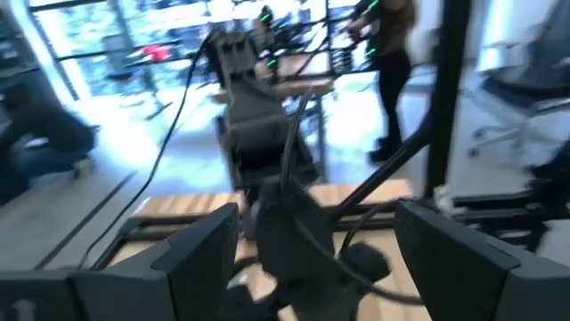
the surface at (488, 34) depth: 292.4 cm
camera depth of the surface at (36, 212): 246.7 cm
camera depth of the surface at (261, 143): 29.0 cm
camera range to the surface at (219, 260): 8.5 cm
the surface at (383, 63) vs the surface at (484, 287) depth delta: 208.3 cm
